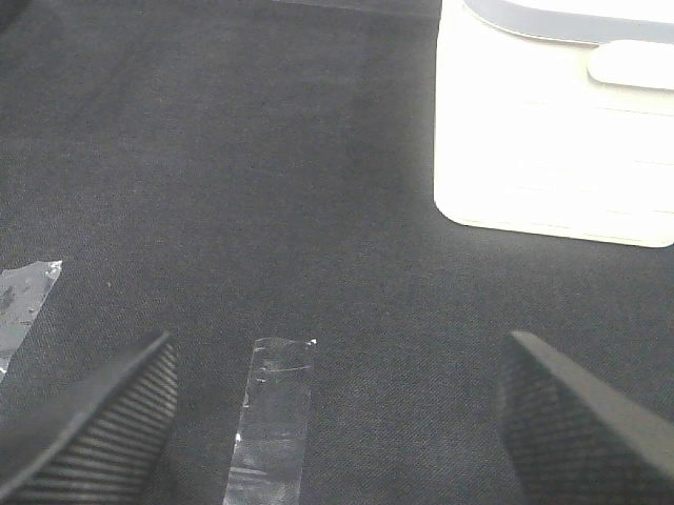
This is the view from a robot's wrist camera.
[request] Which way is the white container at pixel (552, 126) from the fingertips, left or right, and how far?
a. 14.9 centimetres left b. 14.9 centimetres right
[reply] b
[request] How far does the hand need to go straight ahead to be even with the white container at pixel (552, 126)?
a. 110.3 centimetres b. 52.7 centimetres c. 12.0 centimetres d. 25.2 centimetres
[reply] d
